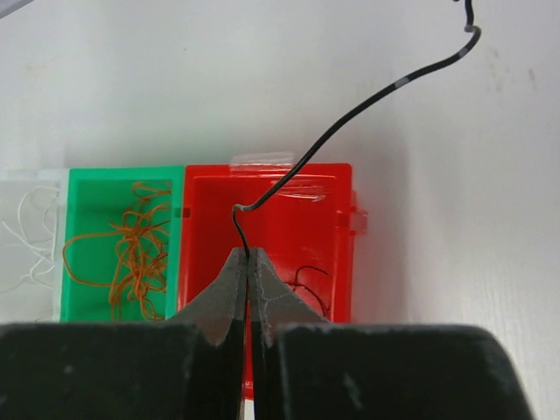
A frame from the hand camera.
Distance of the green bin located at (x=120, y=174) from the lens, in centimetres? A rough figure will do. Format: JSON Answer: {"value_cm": 29}
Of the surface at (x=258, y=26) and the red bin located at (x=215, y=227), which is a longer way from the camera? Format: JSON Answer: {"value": "surface at (x=258, y=26)"}
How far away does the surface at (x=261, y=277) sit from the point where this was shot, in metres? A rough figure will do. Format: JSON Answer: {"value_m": 0.11}
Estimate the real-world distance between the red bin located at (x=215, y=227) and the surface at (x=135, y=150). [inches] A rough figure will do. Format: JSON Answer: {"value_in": 6}
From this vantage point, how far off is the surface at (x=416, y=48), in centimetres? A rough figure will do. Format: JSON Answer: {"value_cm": 30}
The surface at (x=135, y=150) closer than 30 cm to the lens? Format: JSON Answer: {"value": false}
